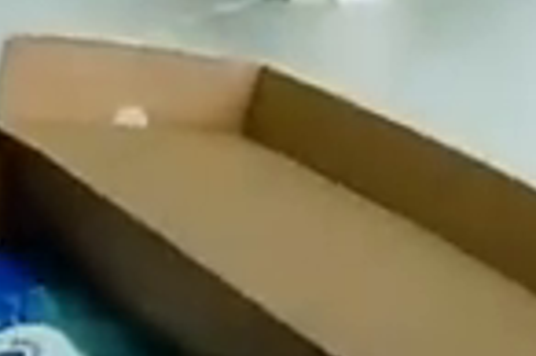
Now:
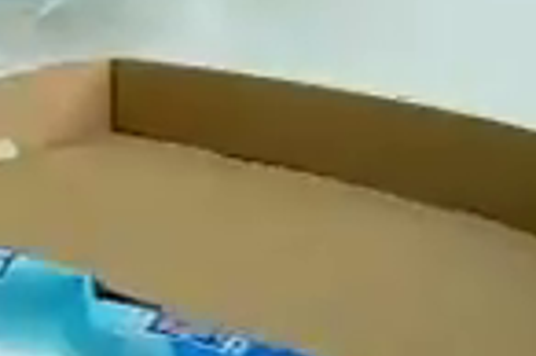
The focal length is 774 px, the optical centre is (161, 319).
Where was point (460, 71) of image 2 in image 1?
out of view
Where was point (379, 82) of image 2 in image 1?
[509, 166]
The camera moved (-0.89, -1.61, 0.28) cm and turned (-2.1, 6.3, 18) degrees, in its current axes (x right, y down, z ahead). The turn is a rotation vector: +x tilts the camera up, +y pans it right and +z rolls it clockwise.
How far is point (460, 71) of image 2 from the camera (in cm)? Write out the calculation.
Match in image 1: out of view, so can't triangulate
Depth by eye ≈ 38.7 cm
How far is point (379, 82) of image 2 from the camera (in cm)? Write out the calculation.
Match in image 1: (509, 166)
Lens distortion: too large to triangulate
Depth by eye ≈ 40.0 cm
